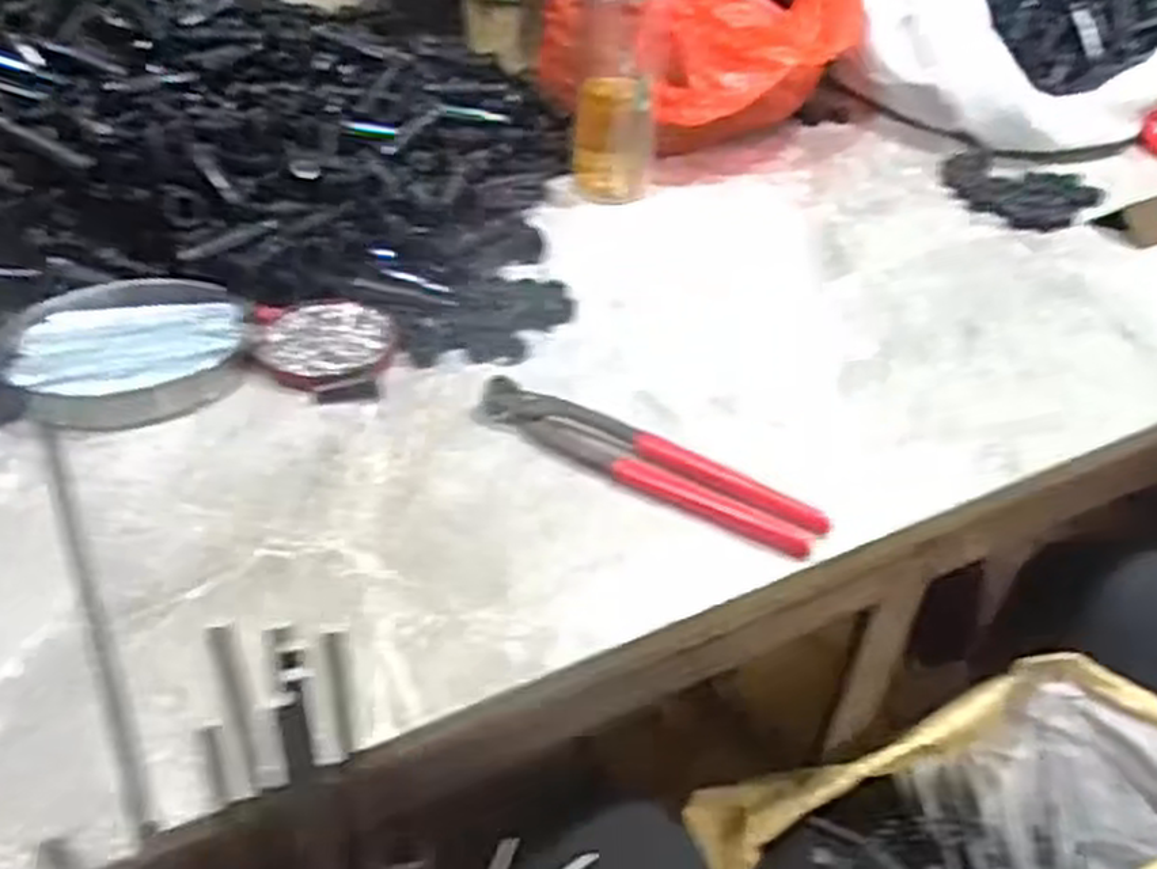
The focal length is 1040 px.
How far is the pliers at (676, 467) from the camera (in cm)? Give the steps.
Edge pixels: (483, 391), (821, 537)
Actual size across the line of sight ≈ 19.8 cm
Size in the image = √((821 − 483)² + (537 − 391)²) = 368 px
Depth = focal length × actual size / size in the image = 1040 × 19.8 / 368 = 56.0 cm
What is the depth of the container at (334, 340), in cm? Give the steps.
Edge pixels: (252, 357), (397, 330)
Actual size across the line of sight ≈ 8.8 cm
Size in the image = √((397 − 252)² + (357 − 330)²) = 147 px
Depth = focal length × actual size / size in the image = 1040 × 8.8 / 147 = 62.3 cm
